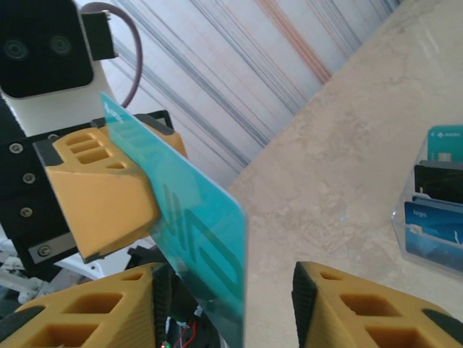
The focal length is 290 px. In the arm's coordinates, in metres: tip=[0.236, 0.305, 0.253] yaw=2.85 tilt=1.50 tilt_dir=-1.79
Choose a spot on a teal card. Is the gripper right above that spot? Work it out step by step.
Teal card: pixel (195, 239)
Spot straight below the gripper: (231, 275)
Error right in the image ~ 0.011 m, after correcting for the viewing angle (in raw pixels, the point is left of the landing spot)
Error up in the image ~ -0.008 m, after correcting for the viewing angle (in raw pixels, the point is above the landing spot)
Image right, in the arm's axes = (cos(yaw), sin(yaw)) = (cos(2.85), sin(2.85)) = (-0.958, 0.287)
Image up, in the arm's axes = (-sin(yaw), cos(yaw)) = (-0.287, -0.958)
Move = error right * image right + error up * image up = 0.011 * (-0.958, 0.287) + (-0.008) * (-0.287, -0.958) = (-0.008, 0.011) m
Target = tip + move = (0.236, 0.305) + (-0.008, 0.011) = (0.228, 0.316) m
Length of the move = sqrt((-0.008)**2 + 0.011**2) = 0.014 m
Lined up (within 0.02 m)? 0.014 < 0.02, so yes
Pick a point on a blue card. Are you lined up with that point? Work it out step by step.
Blue card: pixel (434, 226)
Spot straight below the gripper: (231, 275)
Error right in the image ~ 0.065 m
Error up in the image ~ 0.132 m
Image right, in the arm's axes = (cos(yaw), sin(yaw)) = (cos(2.85), sin(2.85)) = (-0.958, 0.287)
Image up, in the arm's axes = (-sin(yaw), cos(yaw)) = (-0.287, -0.958)
Move = error right * image right + error up * image up = 0.065 * (-0.958, 0.287) + 0.132 * (-0.287, -0.958) = (-0.100, -0.108) m
Target = tip + move = (0.236, 0.305) + (-0.100, -0.108) = (0.136, 0.197) m
Length of the move = sqrt((-0.100)**2 + (-0.108)**2) = 0.147 m
Lined up (within 0.02 m)? 0.147 >= 0.02, so no
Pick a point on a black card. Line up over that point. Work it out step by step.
Black card: pixel (440, 181)
Spot straight below the gripper: (231, 275)
Error right in the image ~ 0.093 m
Error up in the image ~ 0.157 m
Image right, in the arm's axes = (cos(yaw), sin(yaw)) = (cos(2.85), sin(2.85)) = (-0.958, 0.287)
Image up, in the arm's axes = (-sin(yaw), cos(yaw)) = (-0.287, -0.958)
Move = error right * image right + error up * image up = 0.093 * (-0.958, 0.287) + 0.157 * (-0.287, -0.958) = (-0.134, -0.124) m
Target = tip + move = (0.236, 0.305) + (-0.134, -0.124) = (0.102, 0.181) m
Length of the move = sqrt((-0.134)**2 + (-0.124)**2) = 0.183 m
Lined up to begin with (within 0.02 m)? 0.183 >= 0.02, so no
